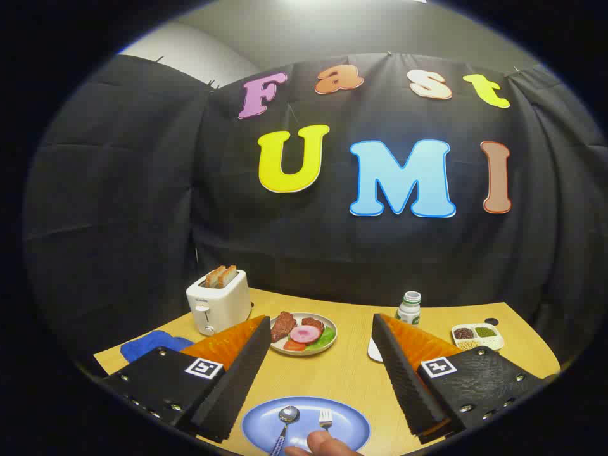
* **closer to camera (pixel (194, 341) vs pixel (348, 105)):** Pixel (194, 341).
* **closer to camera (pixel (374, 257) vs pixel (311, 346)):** Pixel (311, 346).
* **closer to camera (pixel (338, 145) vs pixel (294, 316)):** Pixel (294, 316).
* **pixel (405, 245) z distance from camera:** 0.64 m.
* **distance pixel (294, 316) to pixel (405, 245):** 0.46 m.
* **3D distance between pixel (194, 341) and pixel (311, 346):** 0.33 m.
